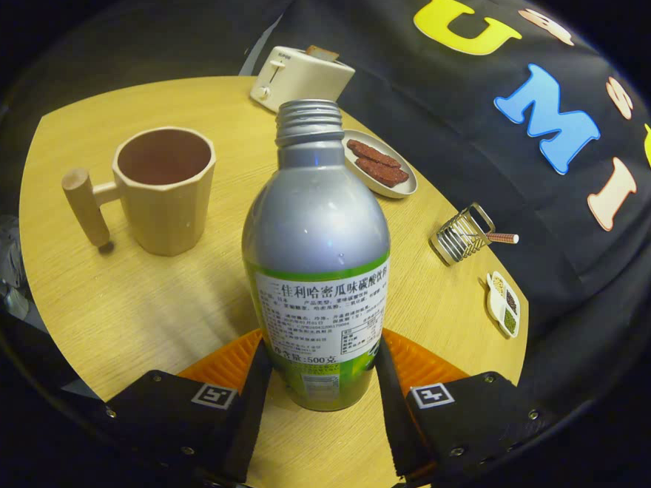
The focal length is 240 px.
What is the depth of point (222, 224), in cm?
25.4
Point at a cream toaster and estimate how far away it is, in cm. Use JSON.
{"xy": [299, 77], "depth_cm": 35.4}
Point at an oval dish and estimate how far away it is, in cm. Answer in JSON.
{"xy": [382, 165], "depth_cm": 44.4}
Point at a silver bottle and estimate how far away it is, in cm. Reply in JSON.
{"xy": [316, 258], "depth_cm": 7.8}
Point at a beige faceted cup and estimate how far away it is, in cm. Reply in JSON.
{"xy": [166, 195], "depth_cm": 14.1}
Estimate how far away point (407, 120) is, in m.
0.59
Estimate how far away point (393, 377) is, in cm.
8.8
